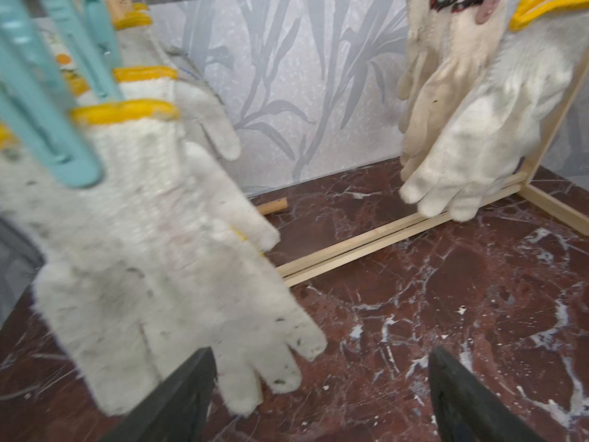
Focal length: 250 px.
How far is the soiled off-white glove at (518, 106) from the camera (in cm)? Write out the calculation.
Physical span ≈ 6.3 cm
Endpoints: (481, 81), (540, 121)
Span in pixels = √((540 - 481)² + (121 - 81)²) = 71 px
Depth = focal length · physical span / span in pixels = 250 · 6.3 / 71 = 22.2 cm
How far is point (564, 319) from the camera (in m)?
0.339
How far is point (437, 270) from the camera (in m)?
0.412
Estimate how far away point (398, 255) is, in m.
0.439
